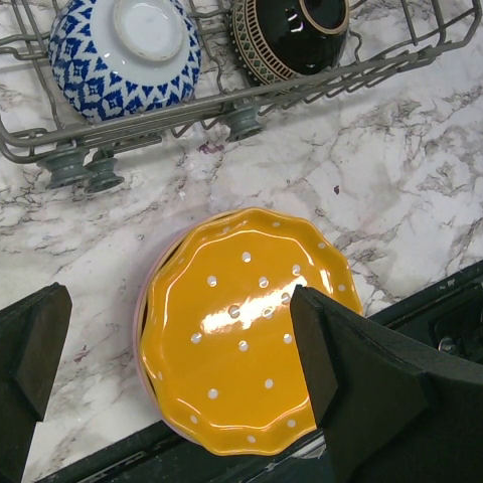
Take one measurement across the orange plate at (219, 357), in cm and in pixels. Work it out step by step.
Real span ≈ 18.8 cm
Edge pixels: (198, 441), (288, 217)
Span in the image = √((288 − 198)² + (441 − 217)²) = 241 px
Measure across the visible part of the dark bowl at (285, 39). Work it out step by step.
Real span ≈ 9.4 cm
Edge pixels: (233, 41), (344, 41)
Span in the image = 344 − 233 = 111 px
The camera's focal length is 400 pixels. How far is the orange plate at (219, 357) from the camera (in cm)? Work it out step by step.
Distance = focal length × real span ÷ span in the image = 400 × 18.8 ÷ 241 = 31.2 cm
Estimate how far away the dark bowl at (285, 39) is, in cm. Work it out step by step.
Distance = focal length × real span ÷ span in the image = 400 × 9.4 ÷ 111 = 33.9 cm
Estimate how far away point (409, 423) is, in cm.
7.1
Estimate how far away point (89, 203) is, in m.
0.308
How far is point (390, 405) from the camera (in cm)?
7.8
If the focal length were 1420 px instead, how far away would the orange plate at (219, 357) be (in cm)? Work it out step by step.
Distance = focal length × real span ÷ span in the image = 1420 × 18.8 ÷ 241 = 110.8 cm
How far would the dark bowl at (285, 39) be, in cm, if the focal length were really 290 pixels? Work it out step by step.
Distance = focal length × real span ÷ span in the image = 290 × 9.4 ÷ 111 = 24.6 cm
